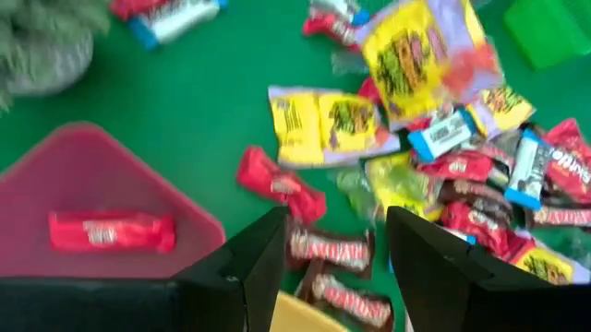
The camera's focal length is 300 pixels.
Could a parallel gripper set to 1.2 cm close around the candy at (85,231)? no
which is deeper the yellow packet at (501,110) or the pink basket Probably the yellow packet.
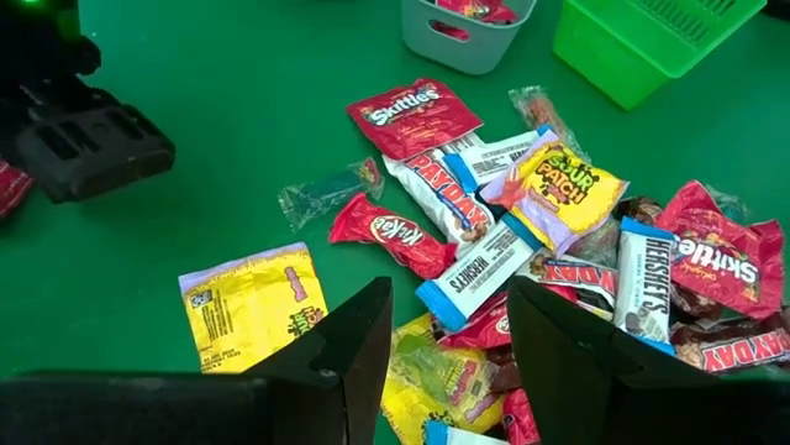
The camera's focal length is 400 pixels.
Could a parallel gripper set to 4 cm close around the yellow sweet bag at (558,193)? no
